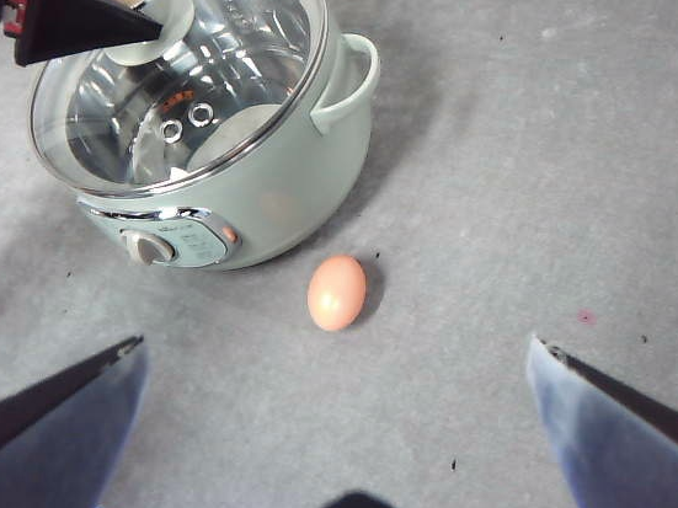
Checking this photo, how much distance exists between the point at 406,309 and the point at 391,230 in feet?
0.227

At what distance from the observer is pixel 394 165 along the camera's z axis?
47.3cm

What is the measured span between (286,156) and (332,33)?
0.314 feet

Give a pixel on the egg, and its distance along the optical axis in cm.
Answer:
(337, 294), 39.9 cm

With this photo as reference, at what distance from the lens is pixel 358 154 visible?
1.426 feet

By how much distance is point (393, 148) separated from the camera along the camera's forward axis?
1.578 ft

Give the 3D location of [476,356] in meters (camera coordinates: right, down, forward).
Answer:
(0.096, 0.071, 0.384)

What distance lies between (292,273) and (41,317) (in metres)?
0.242

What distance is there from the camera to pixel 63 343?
0.493 meters

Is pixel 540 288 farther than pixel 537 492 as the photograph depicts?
Yes

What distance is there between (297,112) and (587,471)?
29.6cm

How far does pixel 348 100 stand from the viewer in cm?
36.7

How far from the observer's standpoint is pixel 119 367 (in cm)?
11.0

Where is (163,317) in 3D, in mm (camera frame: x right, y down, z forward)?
(-149, 54, 475)

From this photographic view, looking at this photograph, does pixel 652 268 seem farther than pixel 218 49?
No

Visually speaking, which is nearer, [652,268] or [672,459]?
[672,459]

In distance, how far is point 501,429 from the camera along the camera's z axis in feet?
1.179

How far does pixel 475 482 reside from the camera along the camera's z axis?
1.152 feet
